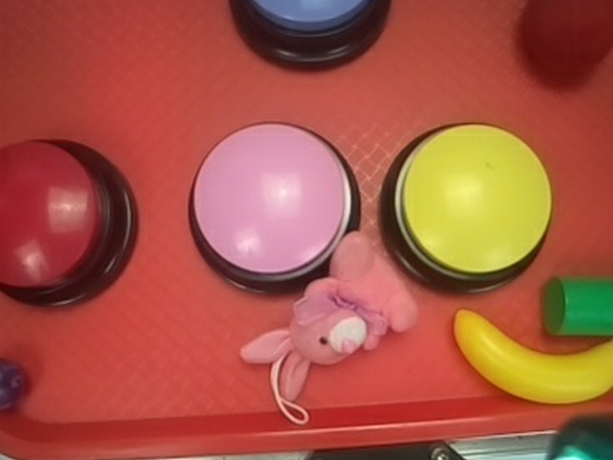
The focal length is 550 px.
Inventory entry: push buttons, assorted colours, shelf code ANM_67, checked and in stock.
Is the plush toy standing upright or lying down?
The plush toy is lying down.
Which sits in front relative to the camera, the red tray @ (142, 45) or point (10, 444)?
Point (10, 444).
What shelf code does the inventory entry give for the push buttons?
The shelf code given is ANM_67.
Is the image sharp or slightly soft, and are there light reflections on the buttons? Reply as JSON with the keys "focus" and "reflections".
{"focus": "slightly soft", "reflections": true}
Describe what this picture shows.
A red tray holds several round push buttons in different colours, along with a pink plush rabbit, a yellow banana, a green cylinder and a few other partly visible items.
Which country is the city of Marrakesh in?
Marrakesh is in Morocco.
